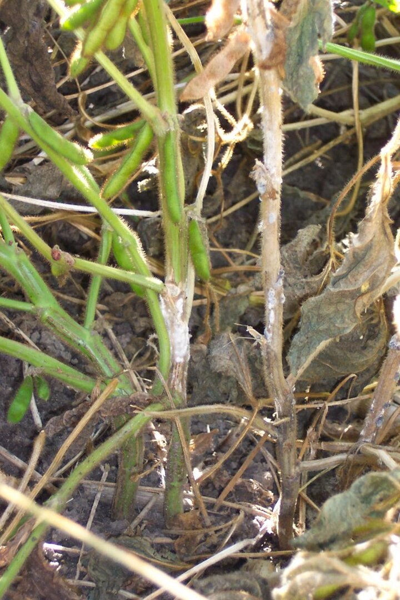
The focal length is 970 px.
Query: depth of the hairy soybean pod at [171, 179]
Report lengths in cm. Just the number.
Result: 45.9
Query: How far is the hairy soybean pod at [171, 179] located from the spot at pixel [350, 118]? Report lengths in cm. Just the number.
Result: 22.3
Query: What's the 3D distance the spot at pixel [203, 374] to the spot at pixel [235, 186]? Report lengths in cm. Just the number.
Result: 16.6
